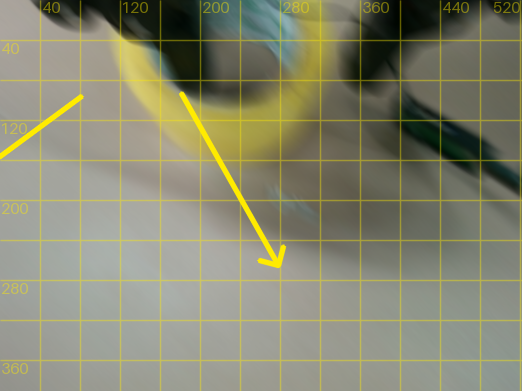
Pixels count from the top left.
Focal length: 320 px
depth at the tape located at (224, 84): 0.21 m
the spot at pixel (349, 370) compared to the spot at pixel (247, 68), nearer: the spot at pixel (349, 370)
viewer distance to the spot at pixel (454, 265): 0.19 m
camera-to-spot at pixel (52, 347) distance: 0.18 m
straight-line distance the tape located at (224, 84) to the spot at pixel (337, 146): 0.08 m
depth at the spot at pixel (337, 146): 0.20 m
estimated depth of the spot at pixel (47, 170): 0.20 m
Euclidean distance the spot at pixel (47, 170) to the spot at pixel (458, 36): 0.29 m
